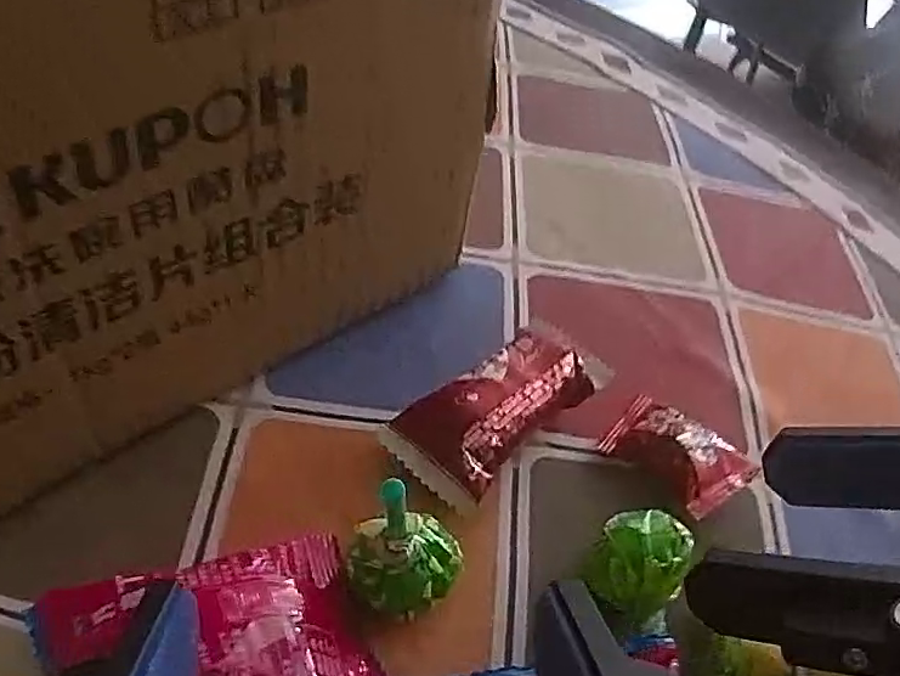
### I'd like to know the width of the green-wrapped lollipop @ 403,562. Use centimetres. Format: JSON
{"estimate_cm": 2.4}

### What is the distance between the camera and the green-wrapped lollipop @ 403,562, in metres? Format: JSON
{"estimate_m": 0.152}

